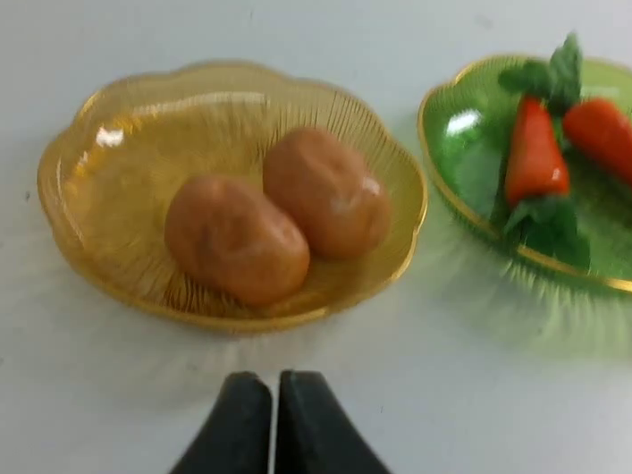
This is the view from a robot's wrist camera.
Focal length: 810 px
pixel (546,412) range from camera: 47.2 cm
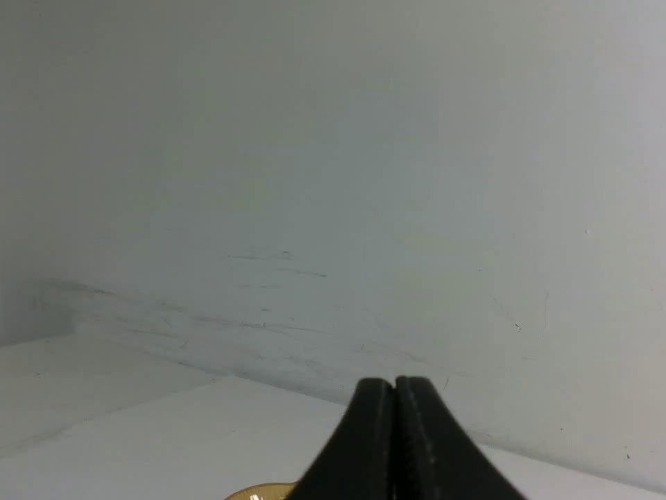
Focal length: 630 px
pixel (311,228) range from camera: 102.0 cm
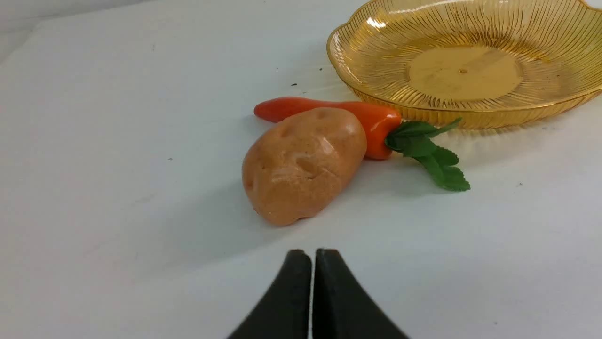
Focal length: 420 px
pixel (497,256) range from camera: 25.1 cm
